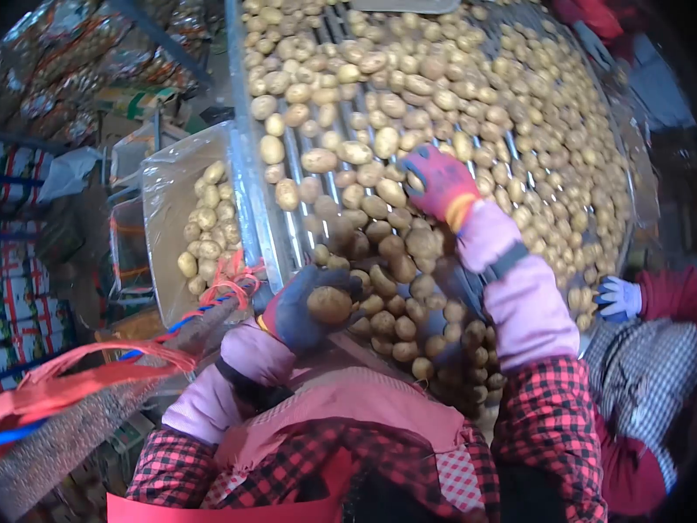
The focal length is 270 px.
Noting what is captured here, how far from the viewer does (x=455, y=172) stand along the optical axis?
1.111 feet

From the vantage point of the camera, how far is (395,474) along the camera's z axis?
13.0 centimetres

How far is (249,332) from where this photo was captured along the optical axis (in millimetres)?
333

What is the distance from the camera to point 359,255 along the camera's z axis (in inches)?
18.29

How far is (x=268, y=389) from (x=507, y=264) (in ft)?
1.171

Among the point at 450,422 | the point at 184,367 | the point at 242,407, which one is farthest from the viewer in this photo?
the point at 242,407

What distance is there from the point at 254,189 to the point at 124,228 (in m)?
0.597

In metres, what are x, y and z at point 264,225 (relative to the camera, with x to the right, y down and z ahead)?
(-0.143, -0.061, 0.442)

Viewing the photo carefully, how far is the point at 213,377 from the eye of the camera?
0.300 metres

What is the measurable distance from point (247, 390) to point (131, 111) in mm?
1129

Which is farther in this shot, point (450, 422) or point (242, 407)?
point (242, 407)

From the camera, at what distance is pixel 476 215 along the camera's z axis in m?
0.309

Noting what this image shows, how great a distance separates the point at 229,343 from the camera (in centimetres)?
32.5

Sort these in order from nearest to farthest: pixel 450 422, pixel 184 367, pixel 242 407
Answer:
pixel 184 367 → pixel 450 422 → pixel 242 407

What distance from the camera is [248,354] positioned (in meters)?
0.316

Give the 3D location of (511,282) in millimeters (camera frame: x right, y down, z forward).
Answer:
(197, 24, 279)

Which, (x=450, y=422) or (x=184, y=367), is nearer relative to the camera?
(x=184, y=367)

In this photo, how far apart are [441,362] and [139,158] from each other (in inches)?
45.35

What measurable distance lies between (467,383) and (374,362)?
227mm

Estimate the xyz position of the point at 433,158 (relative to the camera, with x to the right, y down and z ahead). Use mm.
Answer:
(123, -147, 350)

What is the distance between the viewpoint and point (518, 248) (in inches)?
11.26

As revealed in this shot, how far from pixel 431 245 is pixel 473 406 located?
396 mm
